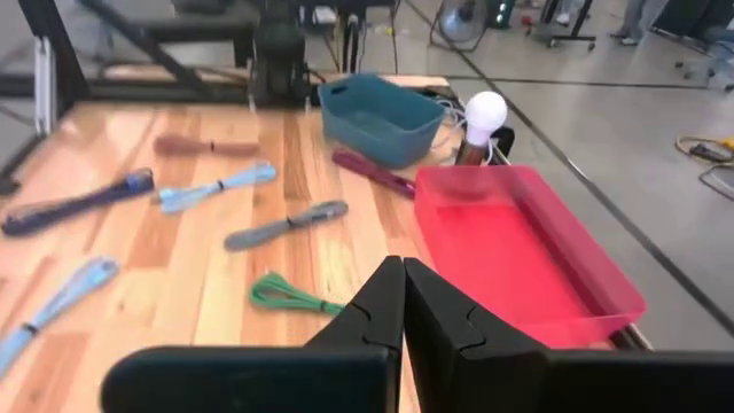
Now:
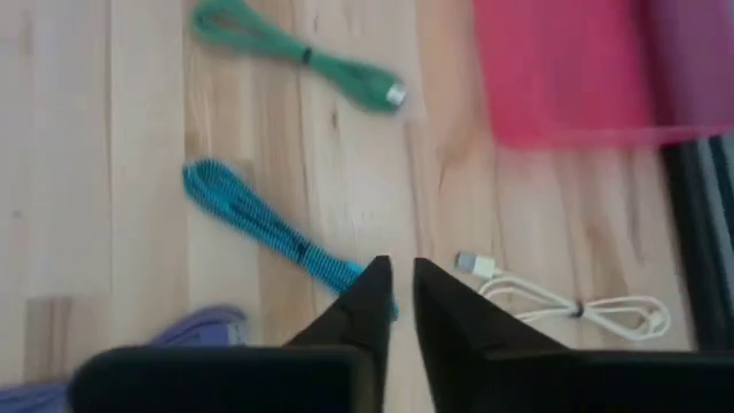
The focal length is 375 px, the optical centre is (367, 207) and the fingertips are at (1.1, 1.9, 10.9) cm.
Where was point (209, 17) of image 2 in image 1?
[261, 292]
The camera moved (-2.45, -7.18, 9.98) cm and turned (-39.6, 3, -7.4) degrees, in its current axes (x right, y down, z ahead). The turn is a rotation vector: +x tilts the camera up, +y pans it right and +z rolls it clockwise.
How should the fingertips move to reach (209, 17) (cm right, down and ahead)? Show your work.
Match in image 1: (261, 292)
Lens distortion: small, but the shift is too small to rely on once the turn is undone
Estimated depth ~ 25.3 cm
Right of the camera ~ -10.8 cm
Down from the camera ~ -13.0 cm
From the fingertips = (right, down, depth) - fingertips = (-10.8, -13.0, 25.3) - (1.1, 1.9, 10.9) = (-11.9, -14.9, 14.4) cm
Between the fingers? no
